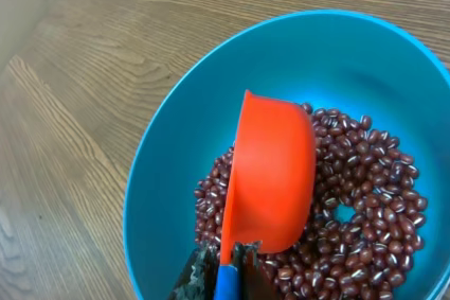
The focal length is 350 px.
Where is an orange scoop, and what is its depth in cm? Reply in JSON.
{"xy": [269, 199], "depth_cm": 11.3}
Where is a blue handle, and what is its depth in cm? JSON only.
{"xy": [229, 287], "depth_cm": 7.4}
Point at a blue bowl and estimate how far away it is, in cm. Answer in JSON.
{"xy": [335, 58], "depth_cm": 18.9}
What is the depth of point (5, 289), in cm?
39.9
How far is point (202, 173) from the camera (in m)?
0.233
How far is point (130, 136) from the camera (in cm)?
39.5
